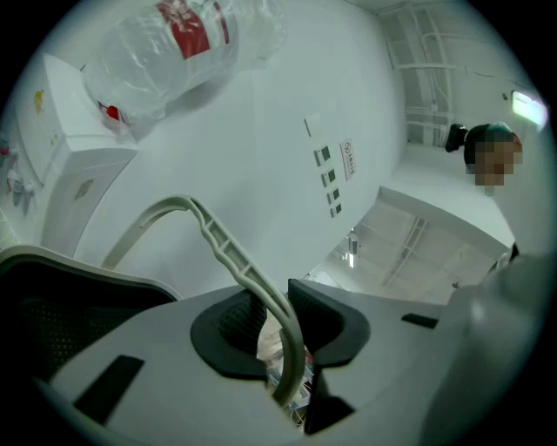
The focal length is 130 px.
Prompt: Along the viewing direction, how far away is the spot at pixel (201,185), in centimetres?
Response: The camera is 39.6 cm from the spot at pixel (201,185).

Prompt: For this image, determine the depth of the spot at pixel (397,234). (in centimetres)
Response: The spot at pixel (397,234) sits about 253.0 cm away.

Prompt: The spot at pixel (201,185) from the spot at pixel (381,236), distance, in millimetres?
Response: 4120 mm

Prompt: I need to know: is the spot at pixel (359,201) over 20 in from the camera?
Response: yes

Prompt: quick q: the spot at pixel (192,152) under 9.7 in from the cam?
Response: no

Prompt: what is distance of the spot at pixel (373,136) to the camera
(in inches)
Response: I'd estimate 29.3 in.

